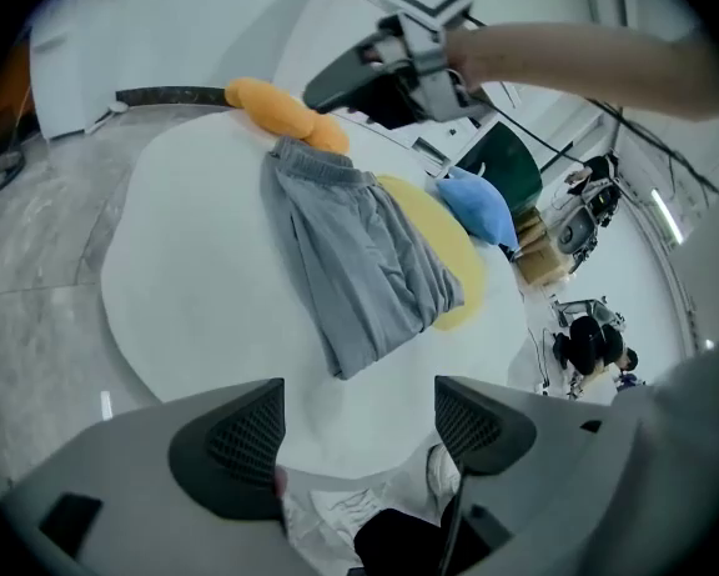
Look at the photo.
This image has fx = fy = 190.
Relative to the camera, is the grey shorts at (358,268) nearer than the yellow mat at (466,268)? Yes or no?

yes

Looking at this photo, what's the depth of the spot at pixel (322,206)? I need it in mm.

About 207 millimeters.

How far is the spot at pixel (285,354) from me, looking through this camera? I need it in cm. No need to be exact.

Roughly 14 centimeters.

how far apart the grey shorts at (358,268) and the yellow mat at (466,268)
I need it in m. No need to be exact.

They're about 0.26 meters apart.

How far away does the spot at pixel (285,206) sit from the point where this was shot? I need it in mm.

The camera is 205 millimeters from the spot at pixel (285,206).

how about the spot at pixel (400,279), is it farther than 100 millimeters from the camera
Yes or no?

yes

